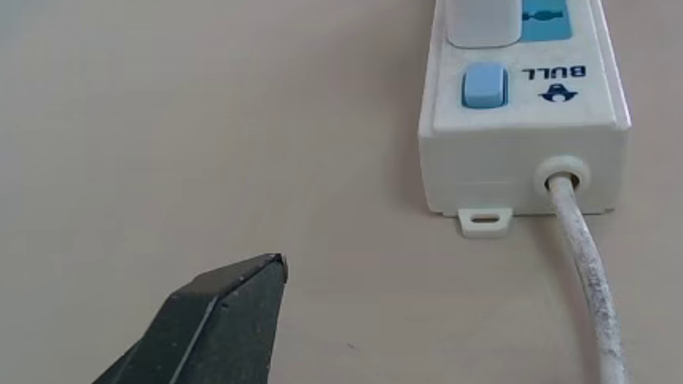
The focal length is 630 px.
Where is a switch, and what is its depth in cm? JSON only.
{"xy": [484, 85], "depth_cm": 17.3}
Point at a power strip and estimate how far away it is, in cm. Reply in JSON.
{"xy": [516, 115], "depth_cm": 16.7}
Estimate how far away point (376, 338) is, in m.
0.16
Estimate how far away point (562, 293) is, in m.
0.17
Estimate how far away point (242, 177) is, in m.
0.21
